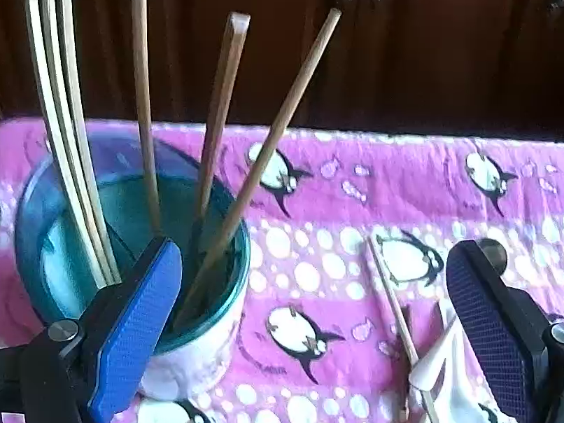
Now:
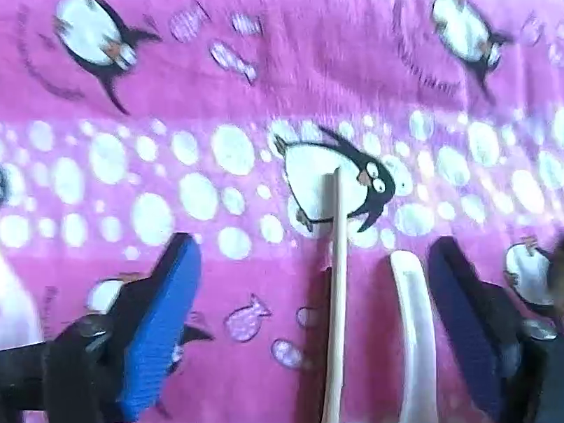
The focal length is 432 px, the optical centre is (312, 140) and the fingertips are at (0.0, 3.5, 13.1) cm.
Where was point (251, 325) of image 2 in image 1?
[366, 333]
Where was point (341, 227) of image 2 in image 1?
[412, 283]
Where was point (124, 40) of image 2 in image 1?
[290, 174]
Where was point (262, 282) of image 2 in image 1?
[371, 311]
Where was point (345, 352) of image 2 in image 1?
[417, 350]
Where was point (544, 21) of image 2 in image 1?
[537, 163]
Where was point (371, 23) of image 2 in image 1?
[431, 172]
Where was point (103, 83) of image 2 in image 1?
[276, 199]
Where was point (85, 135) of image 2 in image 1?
[263, 228]
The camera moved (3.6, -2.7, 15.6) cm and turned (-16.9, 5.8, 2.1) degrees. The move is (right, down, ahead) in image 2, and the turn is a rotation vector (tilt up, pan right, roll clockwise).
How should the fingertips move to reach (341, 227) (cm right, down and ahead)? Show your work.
Match in image 1: (412, 283)
Lens distortion: too large to triangulate
Estimated depth ≈ 18.8 cm
Right of the camera = (x - centre x) * depth / focal length = (341 - 312) * 18.8 / 432 = 1.3 cm
Down from the camera = (y - centre y) * depth / focal length = (227 - 140) * 18.8 / 432 = 3.8 cm
From the fingertips = (right, down, depth) - fingertips = (1.3, 3.8, 18.8) - (0.0, 3.5, 13.1) = (1.3, 0.3, 5.7) cm
Between the fingers? no
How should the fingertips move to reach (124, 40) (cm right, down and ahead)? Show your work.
Match in image 1: (290, 174)
Lens distortion: too large to triangulate
Estimated depth ≈ 18.8 cm
Right of the camera ≈ -9.0 cm
Down from the camera ≈ -4.8 cm
From the fingertips = (right, down, depth) - fingertips = (-9.0, -4.8, 18.8) - (0.0, 3.5, 13.1) = (-9.0, -8.3, 5.7) cm
Between the fingers? no
